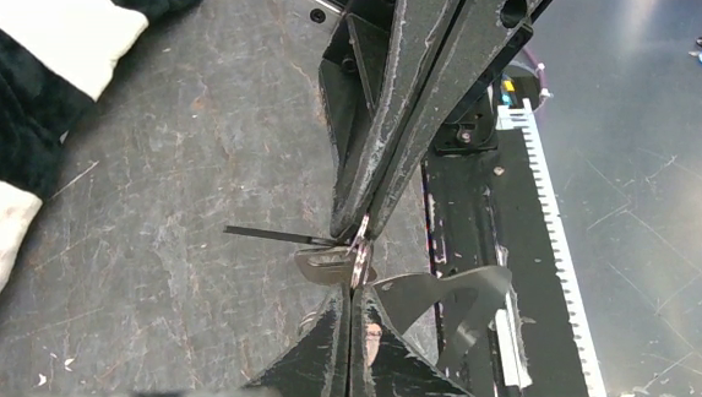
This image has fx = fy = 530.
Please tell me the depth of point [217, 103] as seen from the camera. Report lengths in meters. about 0.657 meters
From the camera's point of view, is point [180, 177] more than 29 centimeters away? yes
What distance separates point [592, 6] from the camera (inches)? about 28.3 inches
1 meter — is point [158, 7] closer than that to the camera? yes
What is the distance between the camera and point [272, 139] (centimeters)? about 61.4 centimeters
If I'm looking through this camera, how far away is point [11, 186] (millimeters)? about 510 millimeters
